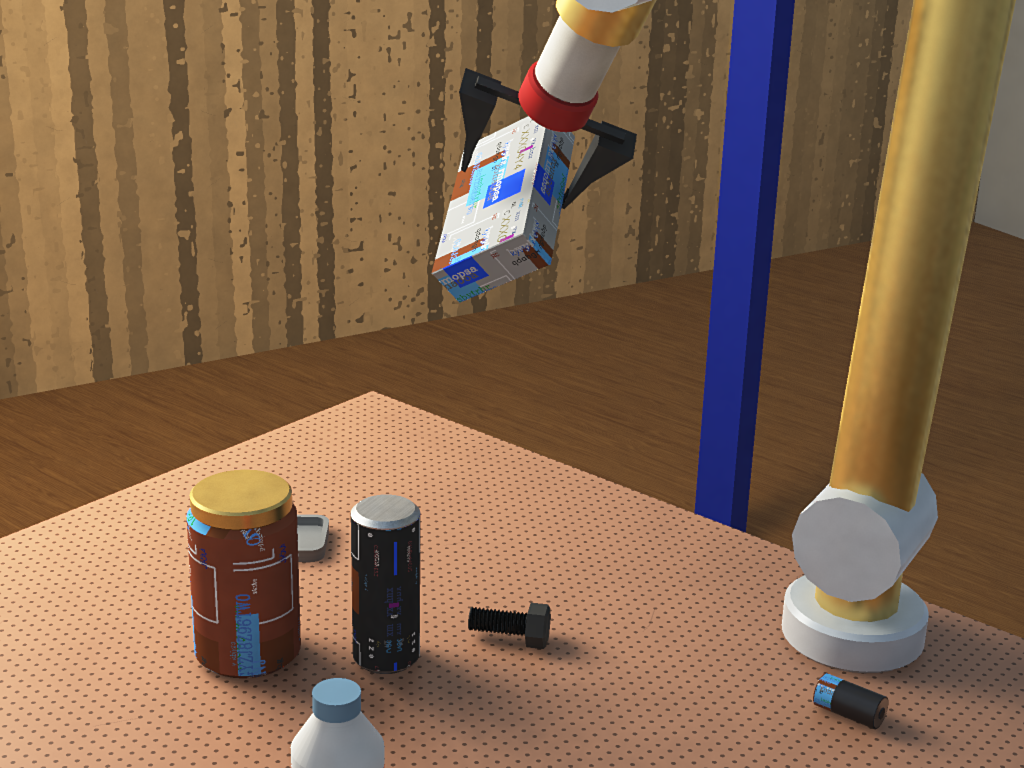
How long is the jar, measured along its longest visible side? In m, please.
0.16 metres.
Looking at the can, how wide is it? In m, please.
0.05 metres.
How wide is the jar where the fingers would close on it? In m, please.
0.08 metres.
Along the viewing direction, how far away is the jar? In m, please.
1.20 metres.
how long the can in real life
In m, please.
0.14 metres.
